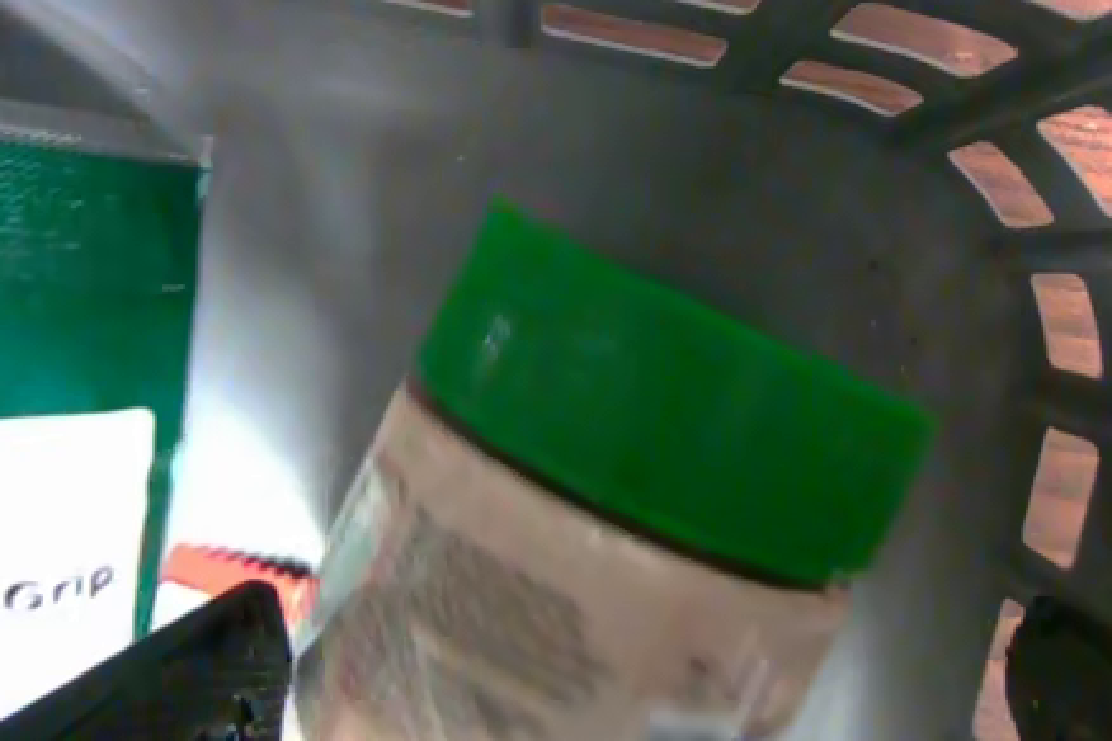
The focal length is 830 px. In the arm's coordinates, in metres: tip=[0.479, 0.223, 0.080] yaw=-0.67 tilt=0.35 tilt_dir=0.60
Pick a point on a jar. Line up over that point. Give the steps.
Jar: pixel (575, 625)
Where the gripper would land: (645, 638)
Gap right in the image: about -0.008 m
Gap up in the image: about 0.005 m
Image right, in the arm's axes = (cos(yaw), sin(yaw)) = (cos(-0.67), sin(-0.67)) = (0.784, -0.621)
Image up, in the arm's axes = (-sin(yaw), cos(yaw)) = (0.621, 0.784)
Move = gap right * image right + gap up * image up = -0.008 * (0.784, -0.621) + 0.005 * (0.621, 0.784) = (-0.003, 0.009) m
New position = tip + move = (0.479, 0.223) + (-0.003, 0.009) = (0.476, 0.232) m
Length of the move = sqrt((-0.003)^2 + 0.009^2) = 0.009 m
Lined up before the move (within 0.02 m)? 0.009 < 0.02, so yes
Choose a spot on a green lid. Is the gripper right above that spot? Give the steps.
Green lid: pixel (666, 397)
Where the gripper would land: (645, 638)
Gap right in the image: about 0.001 m
Gap up in the image: about 0.029 m
Image right, in the arm's axes = (cos(yaw), sin(yaw)) = (cos(-0.67), sin(-0.67)) = (0.784, -0.621)
Image up, in the arm's axes = (-sin(yaw), cos(yaw)) = (0.621, 0.784)
Move = gap right * image right + gap up * image up = 0.001 * (0.784, -0.621) + 0.029 * (0.621, 0.784) = (0.019, 0.022) m
New position = tip + move = (0.479, 0.223) + (0.019, 0.022) = (0.498, 0.245) m
Length of the move = sqrt(0.019^2 + 0.022^2) = 0.029 m
Lined up (within 0.02 m)? 0.029 >= 0.02, so no
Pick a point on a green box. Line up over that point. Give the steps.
Green box: pixel (3, 293)
Where the gripper would land: (645, 638)
Gap right in the image: about -0.089 m
Gap up in the image: about 0.037 m
Image right, in the arm's axes = (cos(yaw), sin(yaw)) = (cos(-0.67), sin(-0.67)) = (0.784, -0.621)
Image up, in the arm's axes = (-sin(yaw), cos(yaw)) = (0.621, 0.784)
Move = gap right * image right + gap up * image up = -0.089 * (0.784, -0.621) + 0.037 * (0.621, 0.784) = (-0.047, 0.084) m
New position = tip + move = (0.479, 0.223) + (-0.047, 0.084) = (0.432, 0.307) m
Length of the move = sqrt((-0.047)^2 + 0.084^2) = 0.096 m
Lined up before the move (within 0.02 m)? 0.096 >= 0.02, so no
